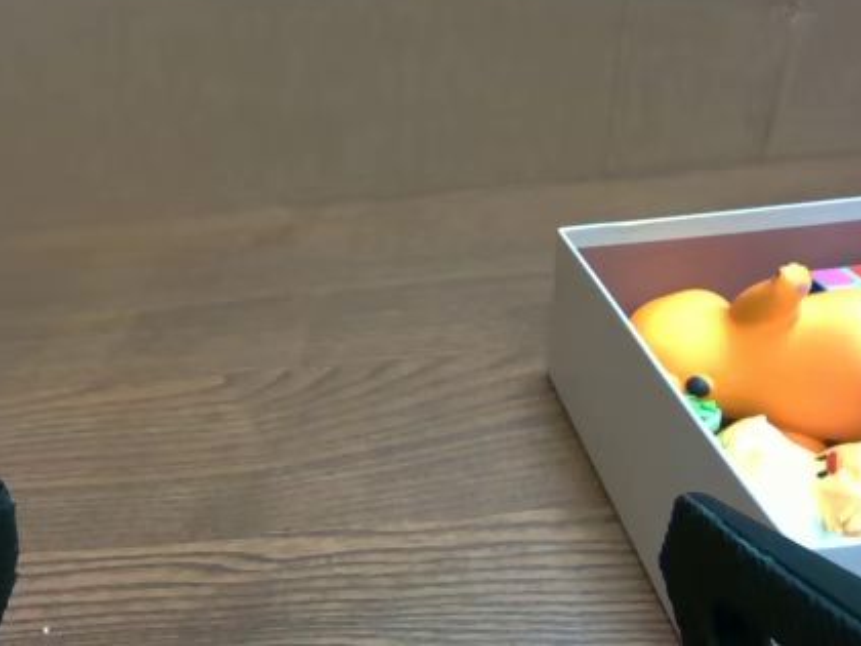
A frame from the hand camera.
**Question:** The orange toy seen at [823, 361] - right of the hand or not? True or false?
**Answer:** true

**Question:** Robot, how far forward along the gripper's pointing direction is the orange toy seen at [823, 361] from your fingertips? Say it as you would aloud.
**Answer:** one hundred fifty-three millimetres

